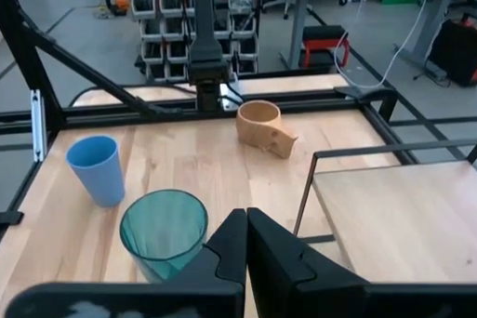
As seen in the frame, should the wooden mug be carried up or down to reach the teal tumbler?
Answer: down
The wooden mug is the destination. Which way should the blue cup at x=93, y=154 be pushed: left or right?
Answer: right
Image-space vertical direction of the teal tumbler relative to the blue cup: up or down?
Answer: down
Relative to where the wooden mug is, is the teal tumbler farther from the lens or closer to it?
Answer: closer
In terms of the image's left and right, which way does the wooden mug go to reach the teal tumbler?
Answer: left
